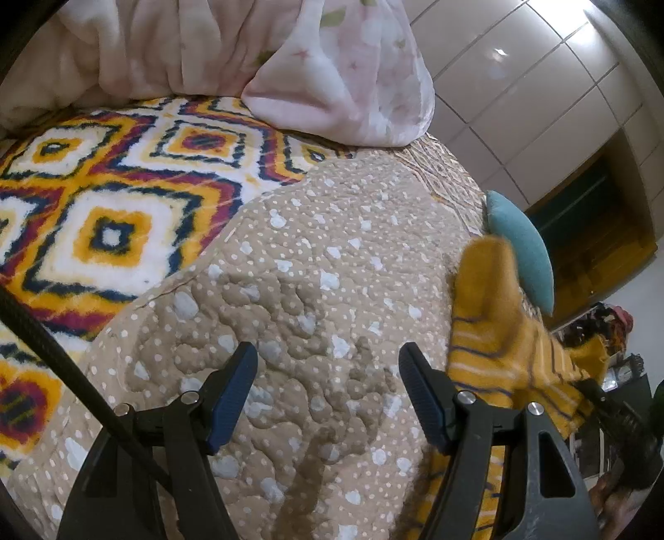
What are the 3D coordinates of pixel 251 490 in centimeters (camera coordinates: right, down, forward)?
(-3.6, 10.0, 8.4)

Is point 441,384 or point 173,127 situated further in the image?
point 173,127

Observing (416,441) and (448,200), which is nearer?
(416,441)

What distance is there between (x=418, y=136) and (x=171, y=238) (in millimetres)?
667

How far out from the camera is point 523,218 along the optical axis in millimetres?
660

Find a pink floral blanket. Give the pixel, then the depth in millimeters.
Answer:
(340,75), 224 millimeters

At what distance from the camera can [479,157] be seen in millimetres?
1604

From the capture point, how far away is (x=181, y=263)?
5.11 inches

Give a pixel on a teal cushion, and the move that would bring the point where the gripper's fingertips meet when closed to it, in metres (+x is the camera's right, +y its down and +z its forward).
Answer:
(522, 245), offset (0.597, -0.131, 0.484)

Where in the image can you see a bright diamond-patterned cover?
(103, 207)

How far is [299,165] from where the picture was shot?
0.25 meters

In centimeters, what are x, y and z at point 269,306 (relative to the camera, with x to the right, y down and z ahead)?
(-3.4, 1.7, 14.3)

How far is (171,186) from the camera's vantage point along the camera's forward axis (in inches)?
5.70

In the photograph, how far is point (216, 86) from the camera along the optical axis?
0.720 ft

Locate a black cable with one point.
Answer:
(50, 353)

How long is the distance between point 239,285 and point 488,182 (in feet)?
7.20

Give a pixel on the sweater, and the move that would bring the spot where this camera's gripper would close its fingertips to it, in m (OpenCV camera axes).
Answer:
(485, 323), offset (0.166, 0.015, 0.099)

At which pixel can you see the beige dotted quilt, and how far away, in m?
(311, 270), 0.175 m

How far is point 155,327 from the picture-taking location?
98 millimetres

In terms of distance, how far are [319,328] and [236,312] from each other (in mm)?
53

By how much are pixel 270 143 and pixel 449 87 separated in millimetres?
1981

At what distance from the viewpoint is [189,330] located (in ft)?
0.36

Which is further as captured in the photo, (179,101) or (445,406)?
(179,101)
